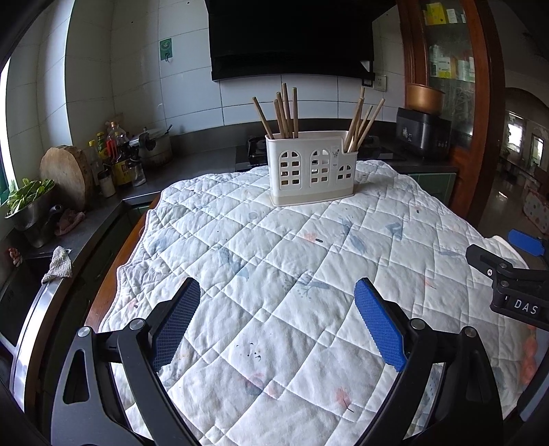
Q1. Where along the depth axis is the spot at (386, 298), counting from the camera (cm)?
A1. 23.4 cm

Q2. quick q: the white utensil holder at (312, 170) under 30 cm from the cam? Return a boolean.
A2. false

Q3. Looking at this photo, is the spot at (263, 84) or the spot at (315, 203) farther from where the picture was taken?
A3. the spot at (263, 84)

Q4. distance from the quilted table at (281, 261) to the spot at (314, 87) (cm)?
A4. 108.6 cm

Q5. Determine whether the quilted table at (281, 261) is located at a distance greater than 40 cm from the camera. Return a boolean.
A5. false

